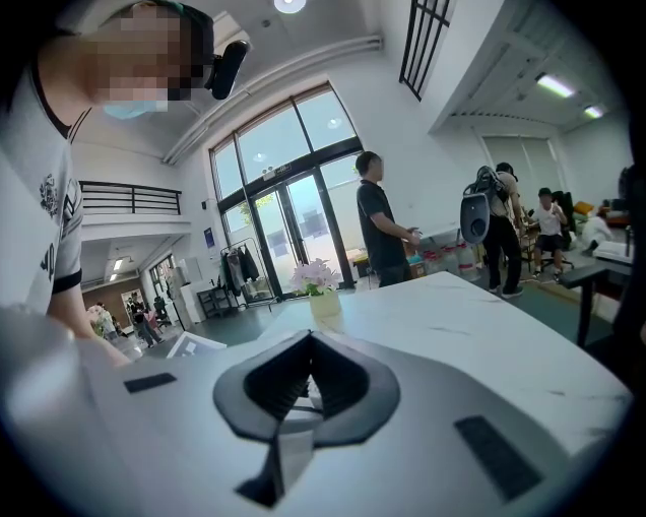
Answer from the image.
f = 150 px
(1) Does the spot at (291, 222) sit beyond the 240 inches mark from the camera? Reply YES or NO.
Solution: NO.
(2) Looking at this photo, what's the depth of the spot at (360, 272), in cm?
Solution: Approx. 253.5 centimetres.
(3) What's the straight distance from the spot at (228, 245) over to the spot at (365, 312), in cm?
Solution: Approx. 375.6 centimetres.
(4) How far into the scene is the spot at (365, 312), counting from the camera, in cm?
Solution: Approx. 45.2 centimetres.
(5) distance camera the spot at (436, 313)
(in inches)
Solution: Approx. 12.7 inches.
